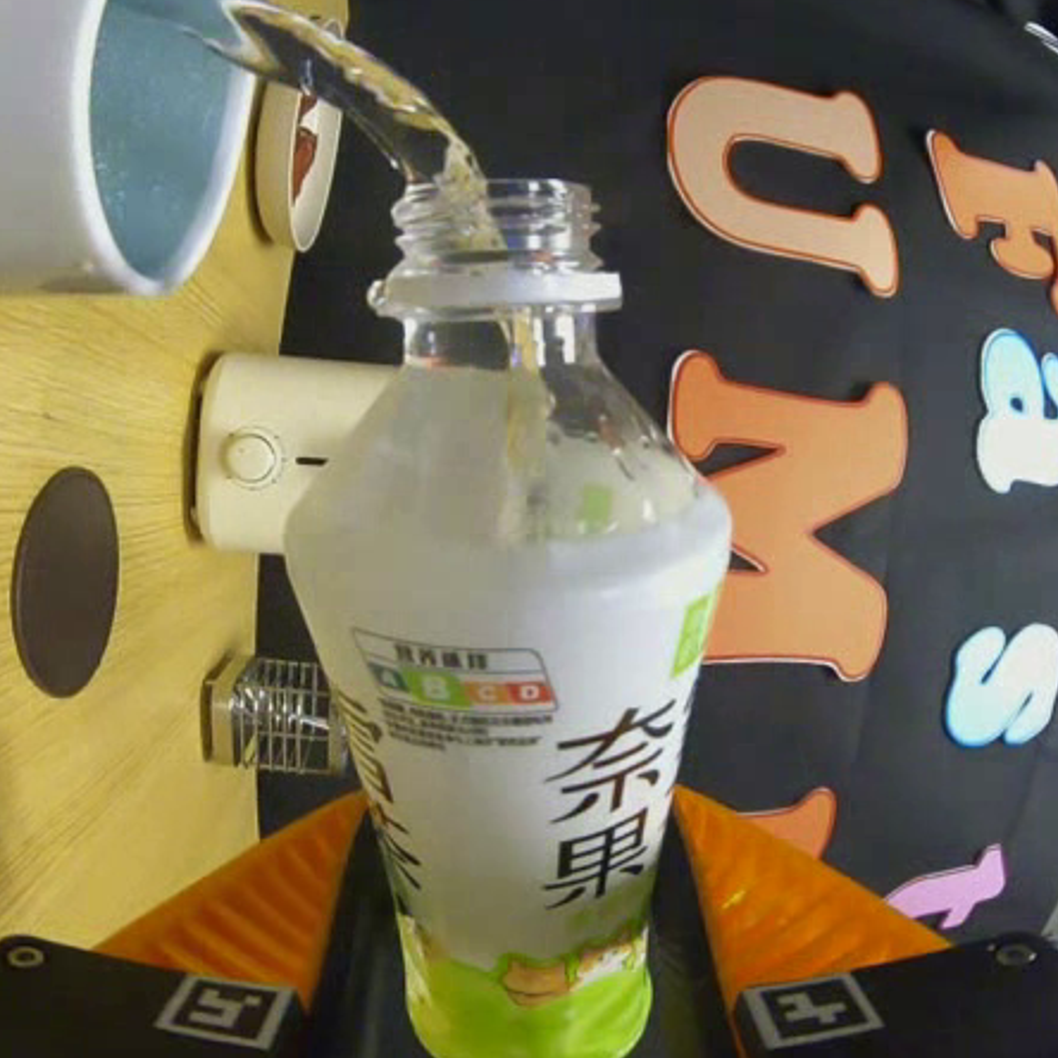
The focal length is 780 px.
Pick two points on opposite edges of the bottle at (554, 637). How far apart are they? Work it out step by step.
True span ≈ 4.9 cm
Endpoints: (296, 591), (700, 663)
Span in the image = sqrt((700 - 296)^2 + (663 - 591)^2) = 410 px
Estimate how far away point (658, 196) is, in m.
0.770
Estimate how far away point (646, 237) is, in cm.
76.2
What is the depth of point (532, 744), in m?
0.086
